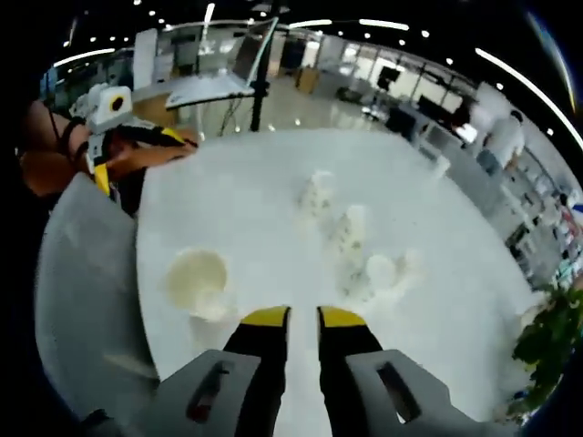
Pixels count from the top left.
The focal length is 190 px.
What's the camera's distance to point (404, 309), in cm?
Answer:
28.3 cm
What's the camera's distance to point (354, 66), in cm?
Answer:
372.9 cm
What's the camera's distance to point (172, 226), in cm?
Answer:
30.3 cm
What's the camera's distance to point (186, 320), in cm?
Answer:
20.9 cm
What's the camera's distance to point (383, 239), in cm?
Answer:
38.4 cm
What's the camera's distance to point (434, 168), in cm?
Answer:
71.3 cm
